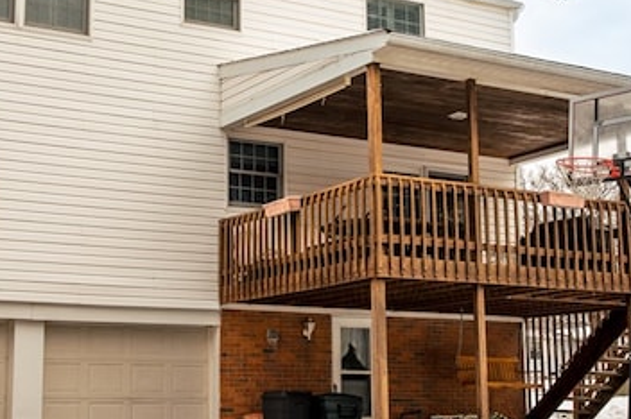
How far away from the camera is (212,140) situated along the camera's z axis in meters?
17.3

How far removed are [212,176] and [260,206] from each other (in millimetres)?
935

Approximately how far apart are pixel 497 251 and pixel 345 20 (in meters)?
6.33

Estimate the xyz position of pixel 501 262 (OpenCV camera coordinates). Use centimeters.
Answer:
(228, 65, 1472)

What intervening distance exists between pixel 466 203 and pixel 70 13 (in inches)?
246

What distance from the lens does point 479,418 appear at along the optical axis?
14.1 metres

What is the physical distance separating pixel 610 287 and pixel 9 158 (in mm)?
8050

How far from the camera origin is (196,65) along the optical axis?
57.0ft

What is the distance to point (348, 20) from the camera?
1936 cm

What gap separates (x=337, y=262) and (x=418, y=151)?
5.10 m

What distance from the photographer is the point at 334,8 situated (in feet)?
63.0

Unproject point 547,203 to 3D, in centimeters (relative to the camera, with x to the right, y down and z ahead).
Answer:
(286, -8, 1478)

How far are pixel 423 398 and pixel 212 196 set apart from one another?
14.9 ft

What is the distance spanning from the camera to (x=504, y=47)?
69.0 feet

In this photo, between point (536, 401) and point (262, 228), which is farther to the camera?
point (536, 401)

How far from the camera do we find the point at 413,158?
19.0m

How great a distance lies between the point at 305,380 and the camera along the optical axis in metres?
17.4

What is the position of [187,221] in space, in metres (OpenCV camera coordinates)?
(-1.83, 0.17, 16.90)

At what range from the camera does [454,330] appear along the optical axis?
62.0ft
